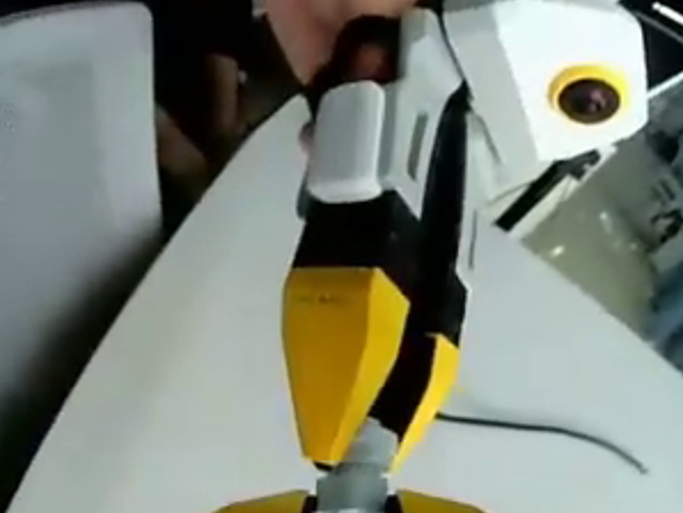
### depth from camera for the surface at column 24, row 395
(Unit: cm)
24.3 centimetres

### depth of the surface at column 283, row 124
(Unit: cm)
53.2 centimetres

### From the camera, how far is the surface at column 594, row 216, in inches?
134.0 inches

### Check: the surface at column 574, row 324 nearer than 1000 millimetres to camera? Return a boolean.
True

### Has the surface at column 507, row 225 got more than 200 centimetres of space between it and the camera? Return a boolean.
False

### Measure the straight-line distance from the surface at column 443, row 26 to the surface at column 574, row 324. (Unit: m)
0.584 metres

